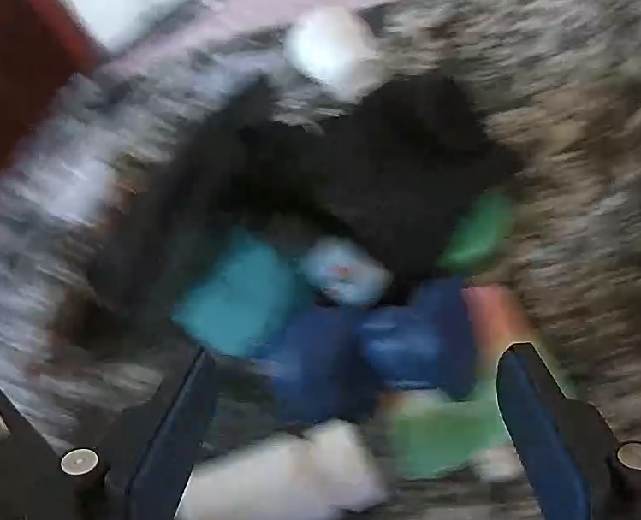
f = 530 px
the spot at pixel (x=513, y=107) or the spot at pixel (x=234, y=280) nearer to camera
spot at pixel (x=234, y=280)
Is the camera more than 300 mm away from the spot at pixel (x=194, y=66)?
Yes
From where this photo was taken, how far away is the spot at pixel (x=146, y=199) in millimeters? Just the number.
273
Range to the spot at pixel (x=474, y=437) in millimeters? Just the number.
206
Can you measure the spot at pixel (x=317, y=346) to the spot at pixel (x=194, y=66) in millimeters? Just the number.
408
